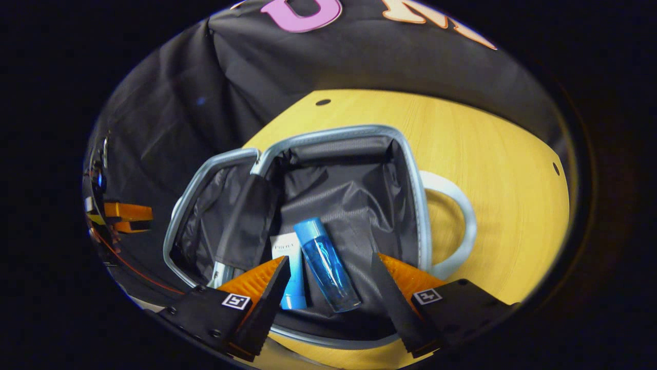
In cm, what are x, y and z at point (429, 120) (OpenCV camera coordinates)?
(26.7, -21.0, 33.4)

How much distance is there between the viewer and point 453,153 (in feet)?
0.849

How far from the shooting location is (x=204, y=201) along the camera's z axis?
0.275 m

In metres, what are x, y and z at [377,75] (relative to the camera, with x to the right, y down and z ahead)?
(0.169, -0.448, 0.409)

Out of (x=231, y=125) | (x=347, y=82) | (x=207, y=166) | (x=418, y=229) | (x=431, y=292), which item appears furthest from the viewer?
(x=231, y=125)

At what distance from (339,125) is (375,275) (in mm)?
400

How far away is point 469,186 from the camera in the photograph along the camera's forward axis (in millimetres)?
211

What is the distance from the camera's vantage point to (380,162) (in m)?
0.241

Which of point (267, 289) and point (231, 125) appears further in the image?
point (231, 125)

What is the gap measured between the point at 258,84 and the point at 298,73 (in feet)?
0.887

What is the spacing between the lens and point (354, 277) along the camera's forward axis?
165 mm

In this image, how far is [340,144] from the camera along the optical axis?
0.252m

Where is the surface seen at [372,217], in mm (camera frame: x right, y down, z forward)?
(56, 37, 199)

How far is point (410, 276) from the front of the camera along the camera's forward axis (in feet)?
0.299

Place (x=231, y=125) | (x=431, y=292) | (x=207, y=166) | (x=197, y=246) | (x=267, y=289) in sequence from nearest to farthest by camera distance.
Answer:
(x=431, y=292), (x=267, y=289), (x=197, y=246), (x=207, y=166), (x=231, y=125)

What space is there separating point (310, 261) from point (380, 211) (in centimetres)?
10.8

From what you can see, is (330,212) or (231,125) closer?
(330,212)

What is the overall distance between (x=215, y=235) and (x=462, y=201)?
0.339 meters

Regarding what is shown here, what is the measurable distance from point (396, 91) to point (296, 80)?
16.84 inches

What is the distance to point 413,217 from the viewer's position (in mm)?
134

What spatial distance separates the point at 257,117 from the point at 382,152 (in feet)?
3.068

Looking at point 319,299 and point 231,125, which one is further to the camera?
point 231,125

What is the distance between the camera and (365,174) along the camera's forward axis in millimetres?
242
